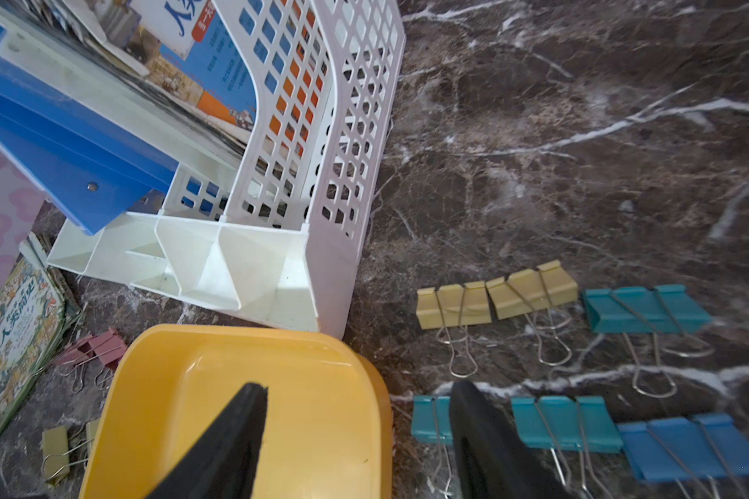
> Going 14 cm along the direction the fingers point: short of the tall cream file organiser at (287, 205) still? Format: JSON
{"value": true}
> Going 3 cm along the direction the fingers point: short of the blue binder clip at (431, 423) still? Format: JSON
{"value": true}
> Does the tall cream file organiser at (287, 205) appear on the right-hand side relative to the gripper? Format: JSON
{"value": false}
